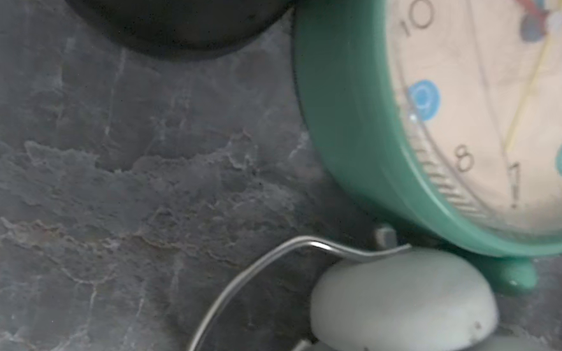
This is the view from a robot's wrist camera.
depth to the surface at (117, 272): 12.1 cm
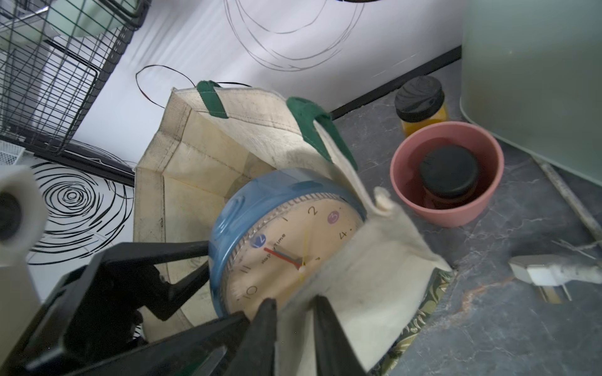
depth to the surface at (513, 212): 21.7 cm
